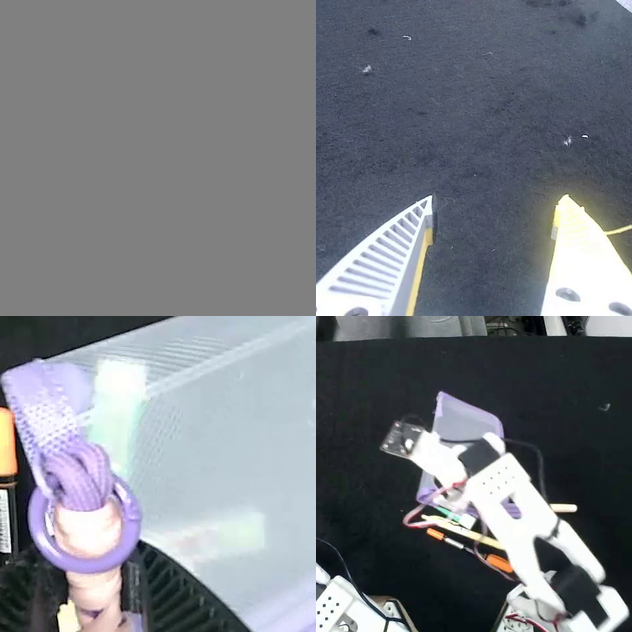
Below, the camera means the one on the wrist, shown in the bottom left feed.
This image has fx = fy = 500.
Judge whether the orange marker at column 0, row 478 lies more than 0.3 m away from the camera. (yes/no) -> No.
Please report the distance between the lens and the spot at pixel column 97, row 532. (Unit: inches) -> 4.0 in.
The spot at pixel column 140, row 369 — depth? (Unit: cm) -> 20.7 cm.
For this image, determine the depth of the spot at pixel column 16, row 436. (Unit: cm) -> 20.9 cm.
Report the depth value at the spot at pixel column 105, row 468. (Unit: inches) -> 4.1 in.
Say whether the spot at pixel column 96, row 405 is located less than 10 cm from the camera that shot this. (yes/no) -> No.
